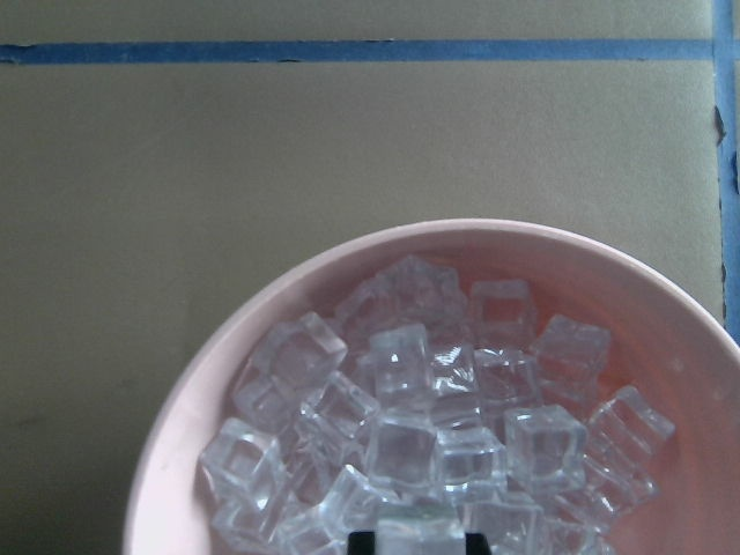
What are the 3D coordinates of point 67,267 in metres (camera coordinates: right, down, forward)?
(-0.143, -0.004, 0.251)

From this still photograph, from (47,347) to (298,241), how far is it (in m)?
0.127

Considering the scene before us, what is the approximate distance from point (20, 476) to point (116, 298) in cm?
9.4

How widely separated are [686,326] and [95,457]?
252mm

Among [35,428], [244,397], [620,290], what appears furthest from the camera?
[35,428]

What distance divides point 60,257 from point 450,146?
0.632 ft

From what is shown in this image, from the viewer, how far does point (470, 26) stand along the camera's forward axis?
0.261m

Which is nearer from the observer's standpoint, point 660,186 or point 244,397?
point 244,397

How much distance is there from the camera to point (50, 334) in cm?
25.0

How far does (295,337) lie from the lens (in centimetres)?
19.4

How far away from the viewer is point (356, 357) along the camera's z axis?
0.196m

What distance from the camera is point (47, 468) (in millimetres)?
249

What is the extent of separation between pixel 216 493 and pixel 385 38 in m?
0.214

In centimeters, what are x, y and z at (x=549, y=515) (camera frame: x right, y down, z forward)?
(6.4, 8.6, 19.3)

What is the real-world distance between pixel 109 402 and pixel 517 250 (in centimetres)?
19.9

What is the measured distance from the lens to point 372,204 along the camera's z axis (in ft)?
0.846

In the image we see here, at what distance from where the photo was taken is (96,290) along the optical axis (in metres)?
0.252

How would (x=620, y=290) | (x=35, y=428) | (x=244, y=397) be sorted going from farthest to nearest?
(x=35, y=428) → (x=244, y=397) → (x=620, y=290)

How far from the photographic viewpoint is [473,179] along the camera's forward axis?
0.260 m

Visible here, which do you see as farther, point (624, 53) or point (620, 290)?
point (624, 53)

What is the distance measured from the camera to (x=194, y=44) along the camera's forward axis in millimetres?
256

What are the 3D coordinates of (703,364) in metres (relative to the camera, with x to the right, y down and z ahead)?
(0.107, 0.029, 0.172)
